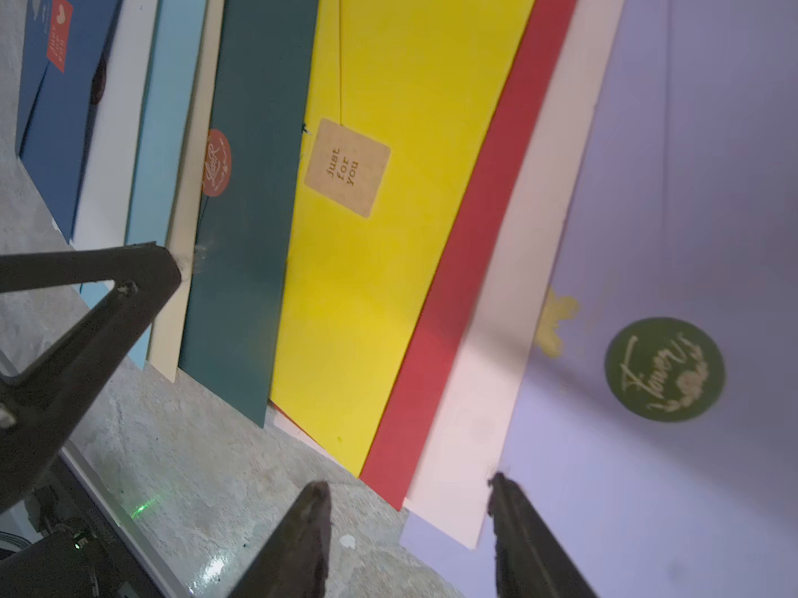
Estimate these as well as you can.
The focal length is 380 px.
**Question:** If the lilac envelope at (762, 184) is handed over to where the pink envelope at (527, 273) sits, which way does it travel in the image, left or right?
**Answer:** left

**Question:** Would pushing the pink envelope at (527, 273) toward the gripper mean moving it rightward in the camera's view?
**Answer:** no

